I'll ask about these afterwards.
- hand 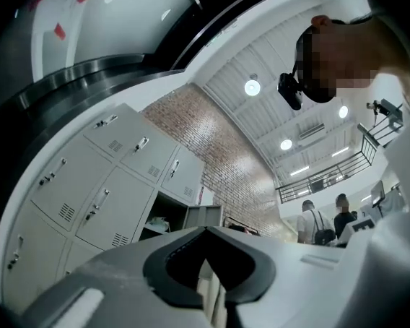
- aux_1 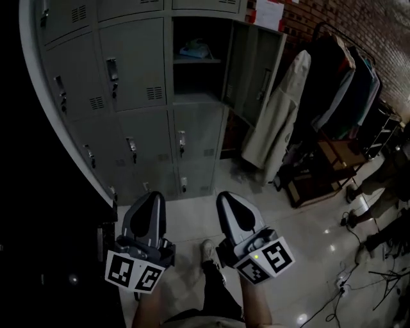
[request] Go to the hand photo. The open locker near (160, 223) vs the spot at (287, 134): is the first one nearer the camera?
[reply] yes
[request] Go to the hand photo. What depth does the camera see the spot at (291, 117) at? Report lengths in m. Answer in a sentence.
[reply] In camera coordinates, the spot at (291, 117) has a depth of 3.45 meters.
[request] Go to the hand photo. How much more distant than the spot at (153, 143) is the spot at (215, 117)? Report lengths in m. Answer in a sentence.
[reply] Measured from the camera, the spot at (215, 117) sits behind the spot at (153, 143) by 2.03 meters.
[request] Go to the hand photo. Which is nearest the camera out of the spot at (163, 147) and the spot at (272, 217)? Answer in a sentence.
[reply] Of the spot at (163, 147) and the spot at (272, 217), nearest the camera position is the spot at (163, 147).
